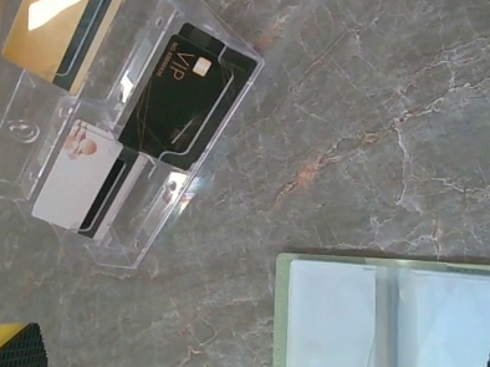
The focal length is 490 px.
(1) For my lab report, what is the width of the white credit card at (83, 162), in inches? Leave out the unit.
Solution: 1.4
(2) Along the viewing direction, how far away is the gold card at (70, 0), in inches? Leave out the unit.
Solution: 12.5
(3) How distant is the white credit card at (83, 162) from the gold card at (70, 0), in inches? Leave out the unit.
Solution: 4.4
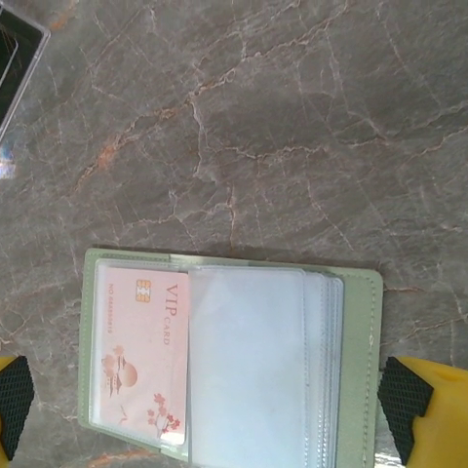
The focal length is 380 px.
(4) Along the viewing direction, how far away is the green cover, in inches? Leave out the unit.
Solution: 6.2
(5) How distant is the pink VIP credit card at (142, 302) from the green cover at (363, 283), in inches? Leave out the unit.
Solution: 4.3
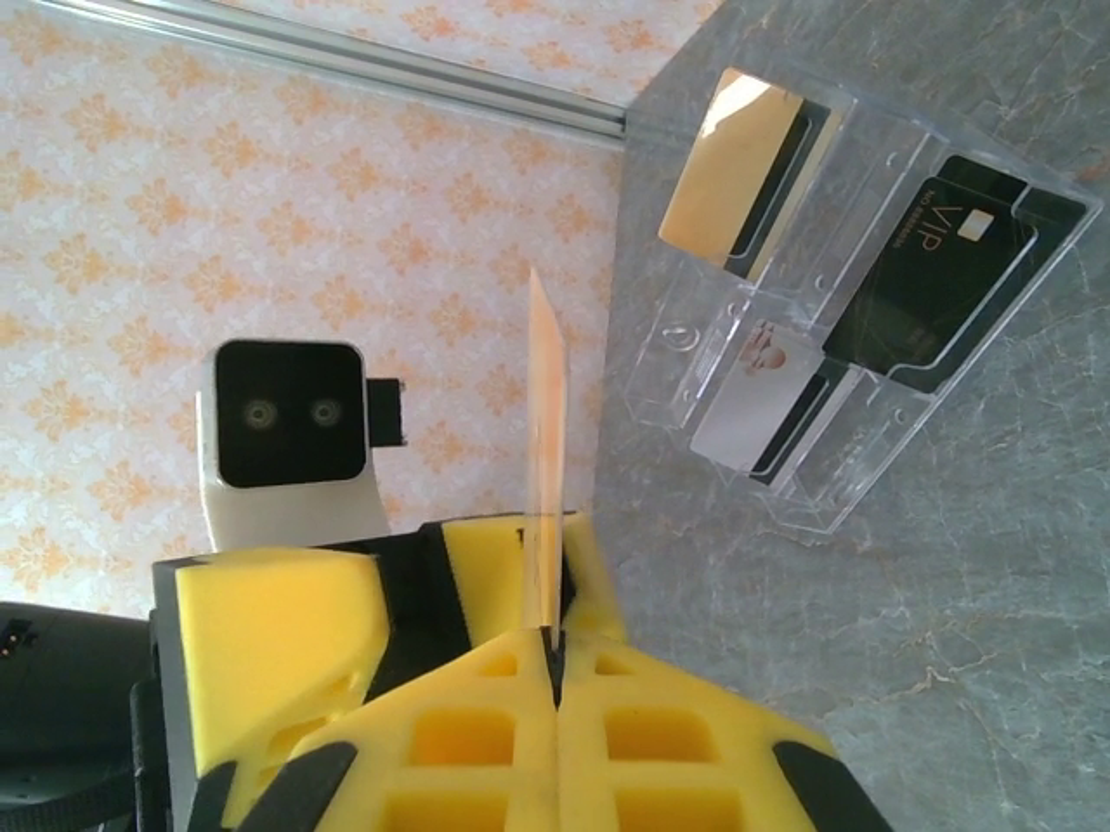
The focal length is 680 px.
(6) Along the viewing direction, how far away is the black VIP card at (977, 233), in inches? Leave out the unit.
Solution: 10.4
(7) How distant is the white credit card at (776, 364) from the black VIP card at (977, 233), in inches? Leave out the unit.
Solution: 4.1
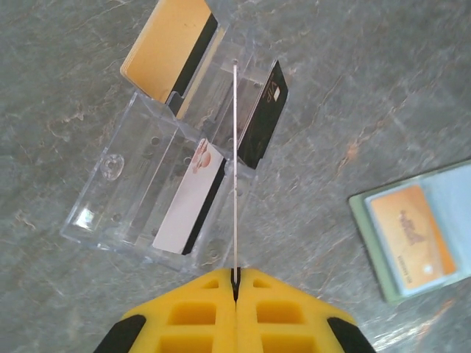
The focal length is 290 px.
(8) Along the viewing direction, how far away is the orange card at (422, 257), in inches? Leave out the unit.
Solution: 10.5
